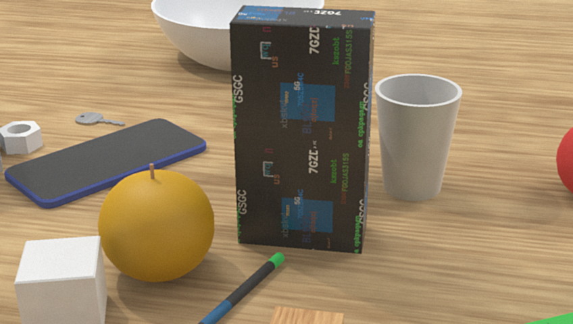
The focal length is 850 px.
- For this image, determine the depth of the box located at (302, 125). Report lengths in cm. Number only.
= 55.4
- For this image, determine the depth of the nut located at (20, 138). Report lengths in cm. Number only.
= 72.9
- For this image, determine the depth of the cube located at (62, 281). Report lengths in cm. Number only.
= 49.0
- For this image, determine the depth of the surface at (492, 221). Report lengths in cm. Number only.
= 63.0
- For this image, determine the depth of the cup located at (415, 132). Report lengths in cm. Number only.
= 62.4
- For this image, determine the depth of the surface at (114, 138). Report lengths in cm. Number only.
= 74.5
